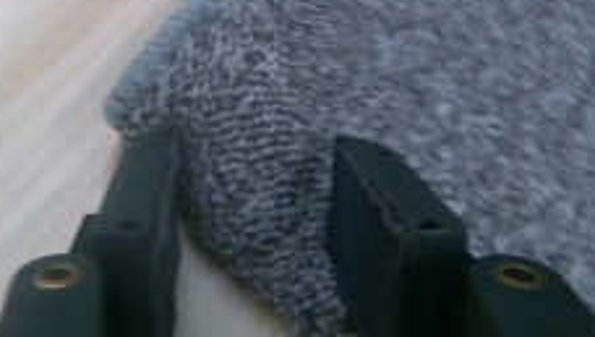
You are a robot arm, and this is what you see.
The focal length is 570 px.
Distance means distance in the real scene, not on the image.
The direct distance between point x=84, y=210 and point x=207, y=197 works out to three centimetres.
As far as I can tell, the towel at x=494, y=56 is twelve centimetres from the camera.
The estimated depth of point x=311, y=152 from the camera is ten centimetres.
